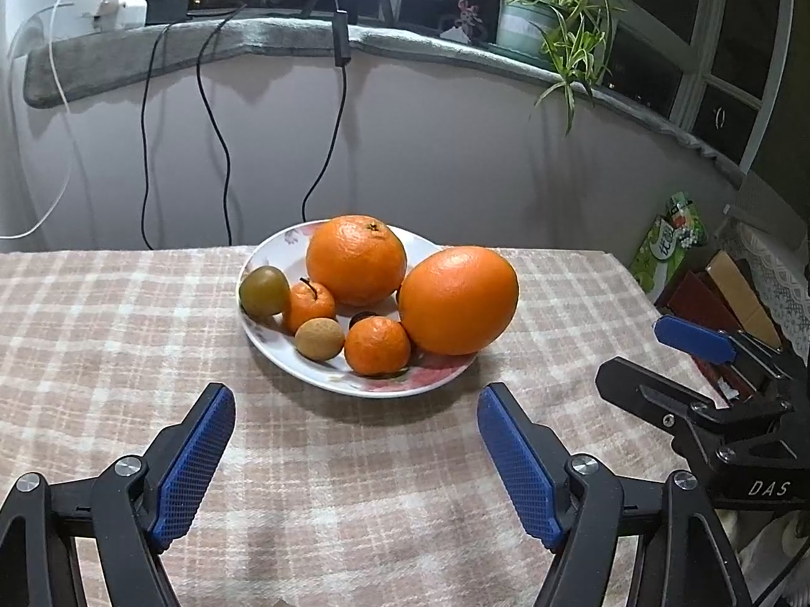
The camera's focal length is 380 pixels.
Please say whether the big orange located at (x=456, y=300) is narrow enough for gripper fingers that open to 6 inches. Yes or no?
Yes
Going by the photo, to move the white floral plate located at (x=394, y=380) to where the green packet is, would you go right or left?
Right
Measured from the camera, is the potted plant farther or closer than the green packet?
Closer
Direction in the image for moving the potted plant to the brown longan? Answer up or down.
Down
The potted plant is fixed in place. Closer to the camera or farther from it: which way does the big orange located at (x=456, y=300) have to go to reach it?
Farther
Answer up or down. In the frame, which way is the green packet from the potted plant?
Down
Picture-wise, does getting the green packet to the white floral plate located at (x=394, y=380) require moving it down or up?
Down
I'm curious, is the brown longan narrower than 2 inches? Yes or no?
Yes
